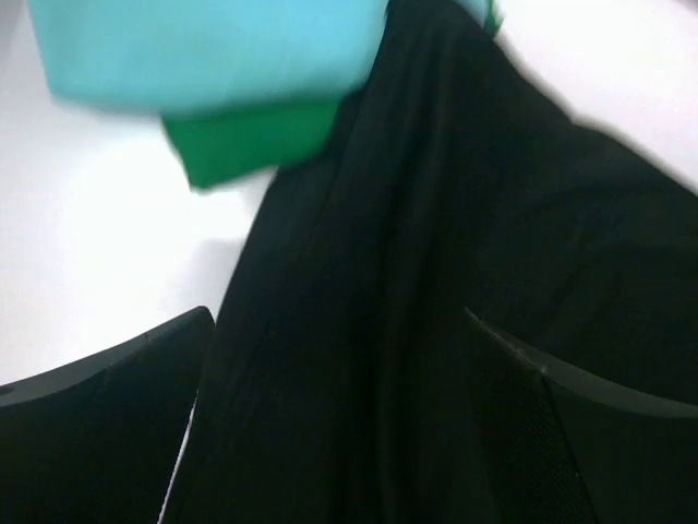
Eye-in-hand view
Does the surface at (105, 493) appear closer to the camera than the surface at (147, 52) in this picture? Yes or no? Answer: yes
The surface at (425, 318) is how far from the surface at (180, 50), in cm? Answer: 21.8
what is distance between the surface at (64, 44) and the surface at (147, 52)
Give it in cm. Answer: 3.7
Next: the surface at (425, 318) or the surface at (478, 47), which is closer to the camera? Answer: surface at (478, 47)
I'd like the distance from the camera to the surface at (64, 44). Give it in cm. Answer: 20.1
